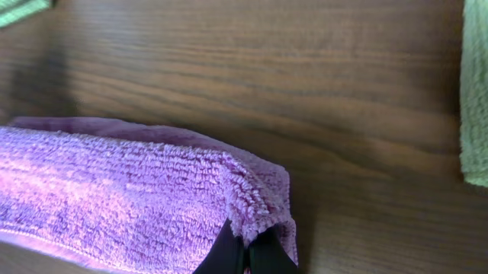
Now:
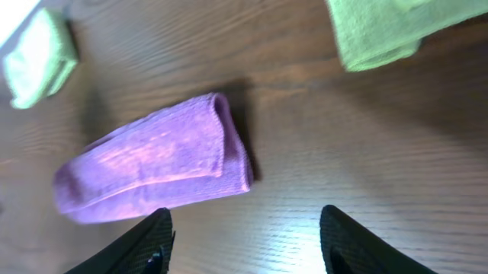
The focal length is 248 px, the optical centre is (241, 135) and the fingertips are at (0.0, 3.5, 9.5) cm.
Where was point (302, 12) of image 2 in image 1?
[407, 84]
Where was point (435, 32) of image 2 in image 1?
out of view
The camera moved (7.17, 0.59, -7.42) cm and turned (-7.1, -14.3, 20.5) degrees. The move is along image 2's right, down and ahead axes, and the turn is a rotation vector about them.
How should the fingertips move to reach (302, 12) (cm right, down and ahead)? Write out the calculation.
Match in image 1: (407, 84)
Lens distortion: small
With the camera's turn undone = (407, 84) rotated by (7.1, 14.3, -20.5) degrees = (483, -50)
Disparity in x = 483 - 302 = 181 px
Pixels from centre = 483 - 241 = 242 px
Depth = (focal length · move right - pixels from centre · move ahead) / disparity = (248 · 7.17 - 242 · (-7.42)) / 181 = (1778.16 - (-1795.64)) / 181 = 3573.8 / 181 = 19.7 cm
Right of the camera = (x - centre x) · depth / focal length = (302 - 241) · 19.7 / 248 = 4.8 cm
Down from the camera = (y - centre y) · depth / focal length = (12 - 135) · 19.7 / 248 = -9.8 cm
From the fingertips = (right, down, depth) - fingertips = (4.8, -9.8, 19.7) - (0.0, 3.5, 9.5) = (4.8, -13.3, 10.2) cm
Would the fingertips close on that exact spot? no
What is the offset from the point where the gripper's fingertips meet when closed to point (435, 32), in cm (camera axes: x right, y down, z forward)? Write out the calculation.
Match in image 1: out of view, so can't triangulate
Estimated depth ≈ 14.9 cm
Right of the camera ≈ 11.8 cm
Down from the camera ≈ -6.3 cm
From the fingertips = (right, down, depth) - fingertips = (11.8, -6.3, 14.9) - (0.0, 3.5, 9.5) = (11.8, -9.8, 5.4) cm
Would the fingertips close on that exact spot? no
